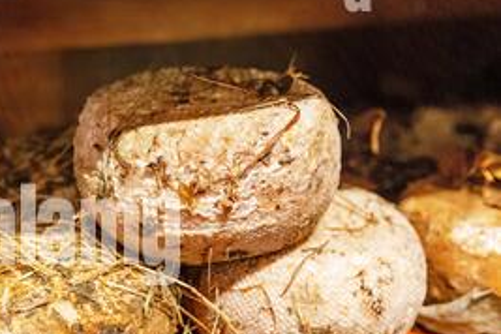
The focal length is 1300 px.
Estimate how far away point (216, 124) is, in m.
0.83
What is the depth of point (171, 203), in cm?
83.6
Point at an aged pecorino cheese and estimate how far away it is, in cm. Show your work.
Location: (209, 158)
Edges: (75, 151), (338, 166)
Size in the image = √((338 − 75)² + (166 − 151)²) = 263 px
Actual size ≈ 17.0 cm
Depth = focal length × actual size / size in the image = 1300 × 17.0 / 263 = 84.0 cm
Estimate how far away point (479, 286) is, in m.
0.95
